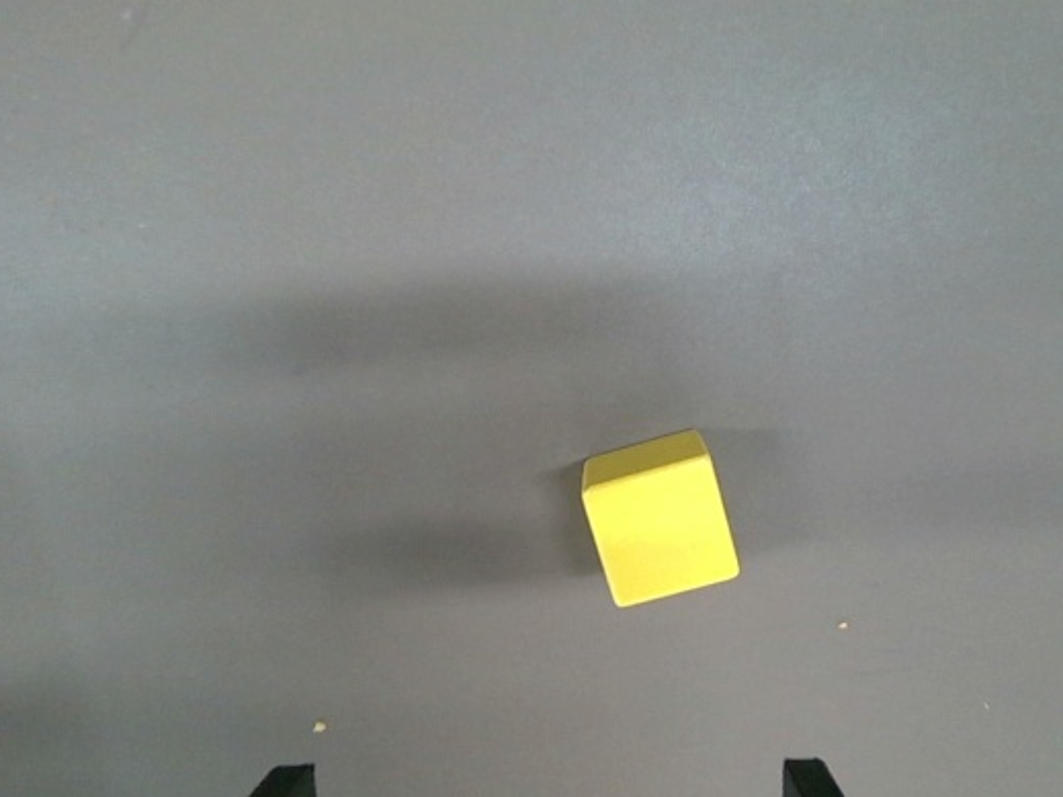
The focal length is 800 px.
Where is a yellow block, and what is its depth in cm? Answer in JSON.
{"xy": [654, 509], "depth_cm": 28.9}
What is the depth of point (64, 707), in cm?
36.8
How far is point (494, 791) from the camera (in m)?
0.378
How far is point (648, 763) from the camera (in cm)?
37.3
